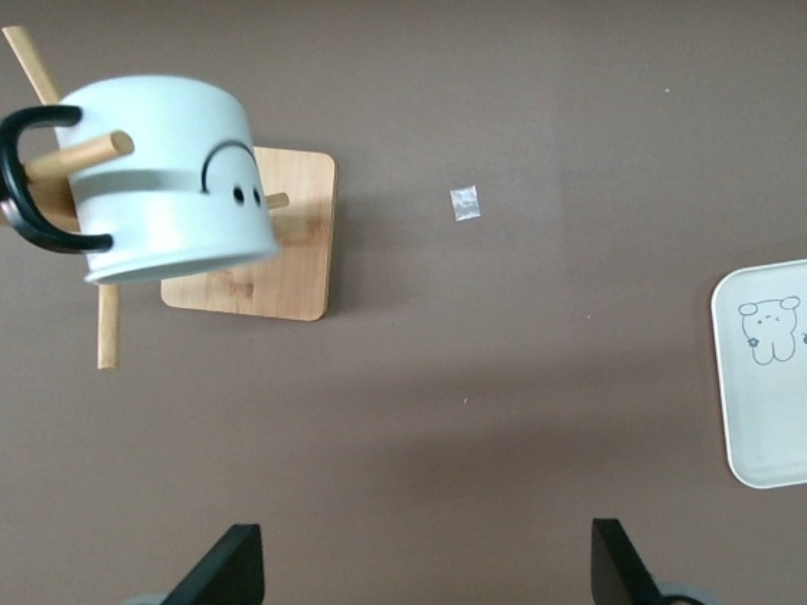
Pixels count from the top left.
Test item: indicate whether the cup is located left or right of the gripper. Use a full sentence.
In this image, the cup sits on the gripper's left.

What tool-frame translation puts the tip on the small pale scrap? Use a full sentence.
Expressed in the hand's own frame, the displacement to the small pale scrap is 10 millimeters right, 142 millimeters up and 381 millimeters forward.

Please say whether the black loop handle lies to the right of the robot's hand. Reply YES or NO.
NO

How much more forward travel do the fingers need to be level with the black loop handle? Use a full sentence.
In the pointing direction, the distance still to close between the jaws and the black loop handle is 60 millimeters.

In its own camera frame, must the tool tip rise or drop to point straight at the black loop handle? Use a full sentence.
Going by the hand-eye camera, the hand must shift toward the black loop handle up.

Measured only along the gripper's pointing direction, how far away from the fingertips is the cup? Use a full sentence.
In the gripper's forward direction, the gap from the tips to the cup measures 91 millimeters.

